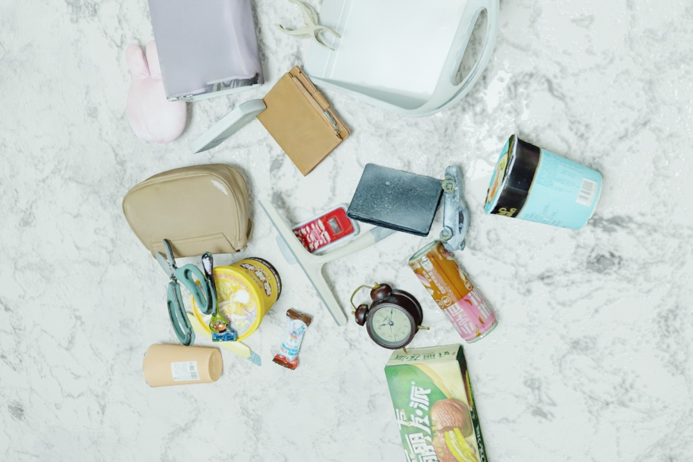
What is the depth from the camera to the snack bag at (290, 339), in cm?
97.8
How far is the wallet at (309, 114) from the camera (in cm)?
87.5
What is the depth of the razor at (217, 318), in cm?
87.5
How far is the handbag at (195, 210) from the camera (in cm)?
94.8
